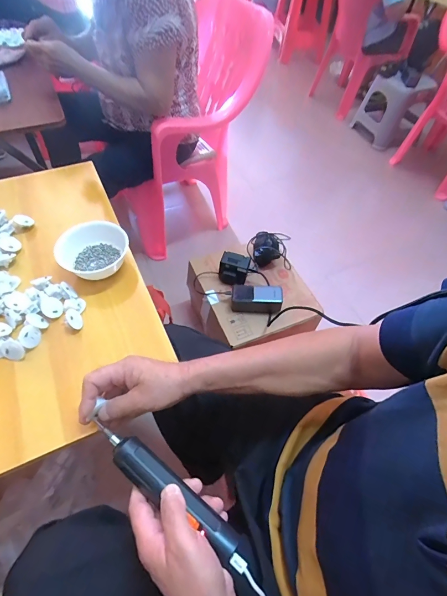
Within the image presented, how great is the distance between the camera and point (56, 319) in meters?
0.497

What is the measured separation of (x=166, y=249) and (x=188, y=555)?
1004 mm

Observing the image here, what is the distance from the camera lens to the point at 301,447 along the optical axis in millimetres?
463

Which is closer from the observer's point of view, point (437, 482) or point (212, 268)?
point (437, 482)

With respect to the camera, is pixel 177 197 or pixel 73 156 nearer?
pixel 73 156

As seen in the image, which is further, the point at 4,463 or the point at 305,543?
the point at 4,463

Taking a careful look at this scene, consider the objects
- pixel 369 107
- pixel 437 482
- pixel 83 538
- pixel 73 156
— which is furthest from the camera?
pixel 369 107

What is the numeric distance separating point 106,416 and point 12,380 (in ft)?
0.535

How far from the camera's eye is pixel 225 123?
94.9cm

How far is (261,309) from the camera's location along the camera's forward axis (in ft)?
2.750

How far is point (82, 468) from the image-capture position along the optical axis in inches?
28.76

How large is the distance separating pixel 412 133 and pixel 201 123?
4.133 ft

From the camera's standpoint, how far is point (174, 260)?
1.197 m

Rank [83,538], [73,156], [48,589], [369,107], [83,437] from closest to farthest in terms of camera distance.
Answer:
[48,589] < [83,538] < [83,437] < [73,156] < [369,107]

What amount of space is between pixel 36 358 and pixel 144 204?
74.8cm

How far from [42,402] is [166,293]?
0.878 metres

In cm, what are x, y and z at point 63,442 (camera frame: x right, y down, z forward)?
(-20.0, 18.2, 40.4)

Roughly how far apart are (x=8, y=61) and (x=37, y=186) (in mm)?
550

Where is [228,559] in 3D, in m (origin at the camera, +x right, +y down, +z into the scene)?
(0.005, 0.258, 0.317)

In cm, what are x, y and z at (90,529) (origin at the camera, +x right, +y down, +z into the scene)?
(-15.7, 27.4, 38.0)

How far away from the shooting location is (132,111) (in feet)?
2.850

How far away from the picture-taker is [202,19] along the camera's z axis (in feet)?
3.527

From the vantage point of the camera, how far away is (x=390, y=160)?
1.761 meters
